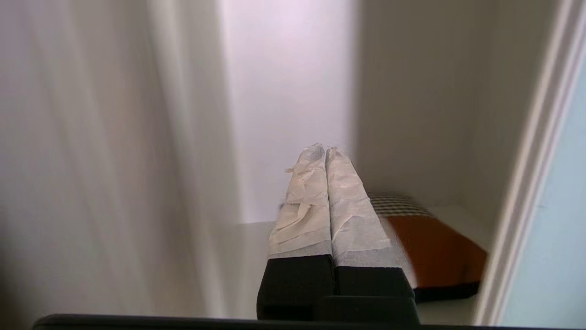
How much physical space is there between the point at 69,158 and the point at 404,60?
2.709ft

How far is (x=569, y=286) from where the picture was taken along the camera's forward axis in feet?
1.507

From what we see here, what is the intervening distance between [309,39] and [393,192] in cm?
53.4

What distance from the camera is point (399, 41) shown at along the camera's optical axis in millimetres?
829

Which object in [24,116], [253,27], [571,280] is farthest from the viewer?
[253,27]

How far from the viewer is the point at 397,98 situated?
0.875 m

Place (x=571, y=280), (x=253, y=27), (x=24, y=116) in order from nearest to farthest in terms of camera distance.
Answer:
(x=24, y=116), (x=571, y=280), (x=253, y=27)

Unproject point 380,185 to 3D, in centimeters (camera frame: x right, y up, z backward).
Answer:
(27.5, -5.0, -94.9)

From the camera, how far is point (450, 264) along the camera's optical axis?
0.658m

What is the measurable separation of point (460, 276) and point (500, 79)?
1.847 feet

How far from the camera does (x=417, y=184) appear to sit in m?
0.959

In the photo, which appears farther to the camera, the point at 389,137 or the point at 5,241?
the point at 389,137

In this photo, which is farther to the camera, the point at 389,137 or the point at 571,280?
the point at 389,137

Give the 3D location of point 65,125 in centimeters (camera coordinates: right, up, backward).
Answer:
(-23.6, 4.6, -30.1)

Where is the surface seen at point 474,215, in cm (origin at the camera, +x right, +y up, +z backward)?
(59.2, -14.9, -96.8)

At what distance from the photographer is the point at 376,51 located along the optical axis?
2.716 ft

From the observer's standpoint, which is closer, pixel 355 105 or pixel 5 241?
pixel 5 241

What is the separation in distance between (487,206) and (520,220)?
607 millimetres

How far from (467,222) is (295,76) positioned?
2.330 feet

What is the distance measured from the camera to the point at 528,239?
42.5 centimetres

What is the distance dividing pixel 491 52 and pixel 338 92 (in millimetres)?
446

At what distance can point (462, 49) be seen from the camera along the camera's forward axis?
2.762ft

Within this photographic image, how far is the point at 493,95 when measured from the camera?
34.13 inches
